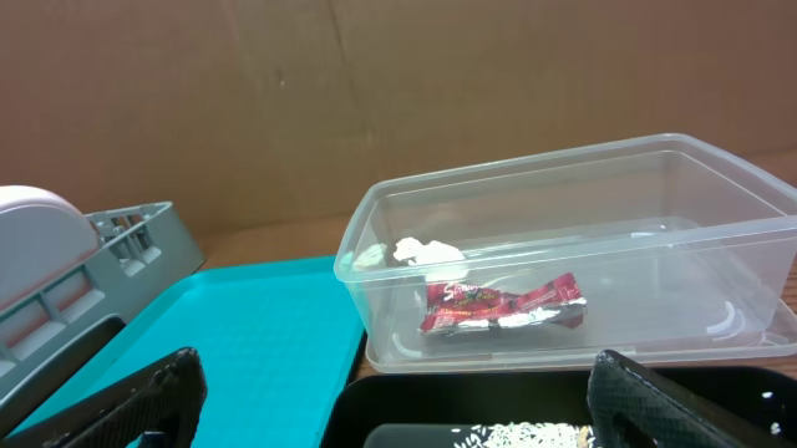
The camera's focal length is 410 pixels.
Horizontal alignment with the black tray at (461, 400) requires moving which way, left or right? right
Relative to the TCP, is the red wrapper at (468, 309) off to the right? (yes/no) yes
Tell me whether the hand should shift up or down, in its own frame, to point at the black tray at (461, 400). down
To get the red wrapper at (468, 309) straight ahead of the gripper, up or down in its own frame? down
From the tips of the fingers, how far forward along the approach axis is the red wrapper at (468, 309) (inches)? 7.5 in
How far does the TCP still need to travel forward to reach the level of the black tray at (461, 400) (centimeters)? 12.6 cm
